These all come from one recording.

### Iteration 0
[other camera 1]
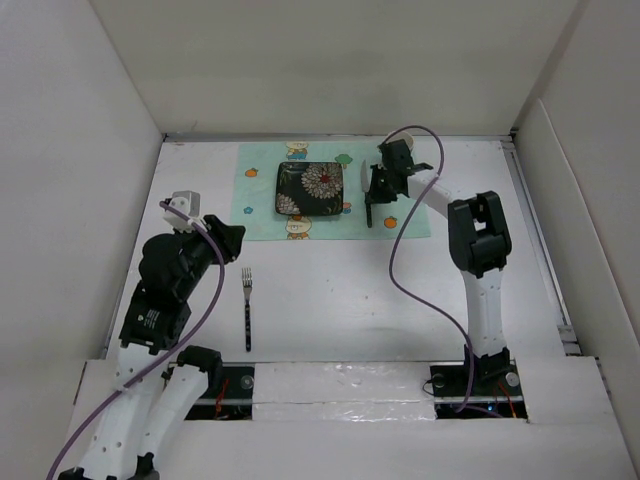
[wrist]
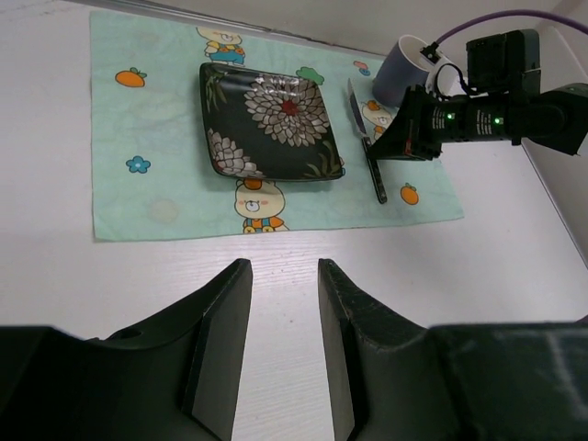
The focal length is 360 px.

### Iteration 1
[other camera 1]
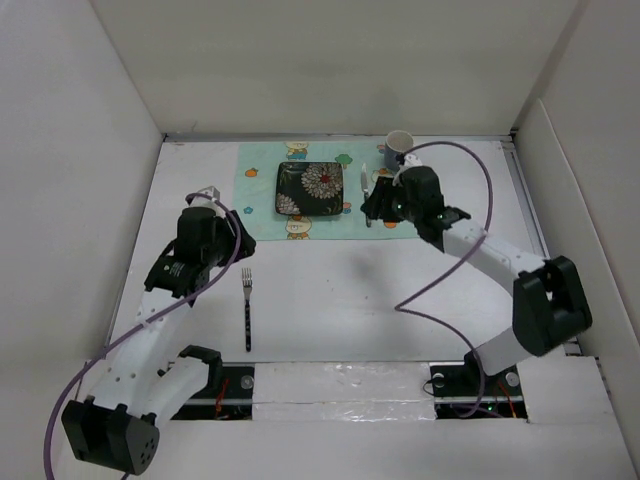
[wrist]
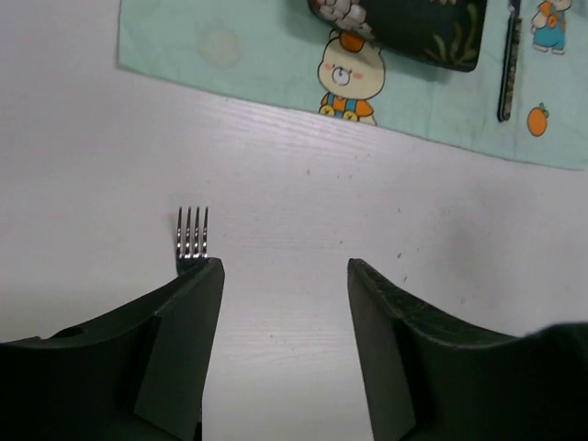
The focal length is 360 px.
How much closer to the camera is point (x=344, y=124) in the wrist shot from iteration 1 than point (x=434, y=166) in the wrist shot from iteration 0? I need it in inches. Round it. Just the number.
12
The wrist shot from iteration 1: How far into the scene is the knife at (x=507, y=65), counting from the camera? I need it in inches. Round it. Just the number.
16
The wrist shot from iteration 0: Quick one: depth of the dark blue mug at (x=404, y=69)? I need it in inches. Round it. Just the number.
23
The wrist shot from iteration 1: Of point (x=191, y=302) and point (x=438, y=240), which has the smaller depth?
point (x=191, y=302)
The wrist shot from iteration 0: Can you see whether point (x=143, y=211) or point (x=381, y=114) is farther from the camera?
point (x=381, y=114)
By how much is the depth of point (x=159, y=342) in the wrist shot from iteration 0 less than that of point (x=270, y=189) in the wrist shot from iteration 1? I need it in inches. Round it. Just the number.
10
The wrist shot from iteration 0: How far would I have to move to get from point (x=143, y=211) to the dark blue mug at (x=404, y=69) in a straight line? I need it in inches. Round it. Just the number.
18
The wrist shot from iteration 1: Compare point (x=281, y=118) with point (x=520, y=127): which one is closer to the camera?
point (x=281, y=118)
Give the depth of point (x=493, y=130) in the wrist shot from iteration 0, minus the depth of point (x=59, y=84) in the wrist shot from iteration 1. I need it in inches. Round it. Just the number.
7
